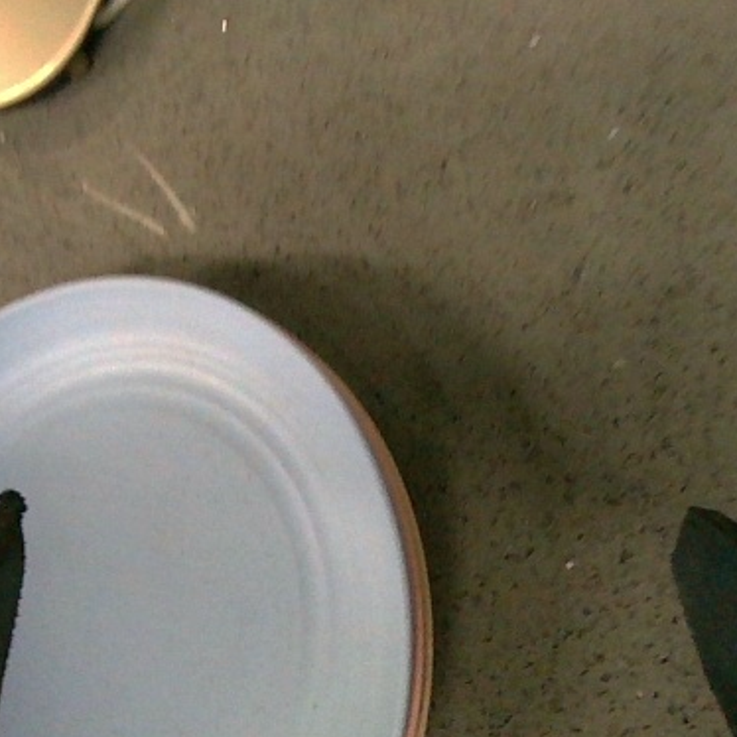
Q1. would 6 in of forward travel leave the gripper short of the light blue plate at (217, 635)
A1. No.

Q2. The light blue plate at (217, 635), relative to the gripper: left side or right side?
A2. Left.

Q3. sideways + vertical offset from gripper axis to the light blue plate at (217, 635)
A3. Left by 1.0 in, down by 4.8 in.

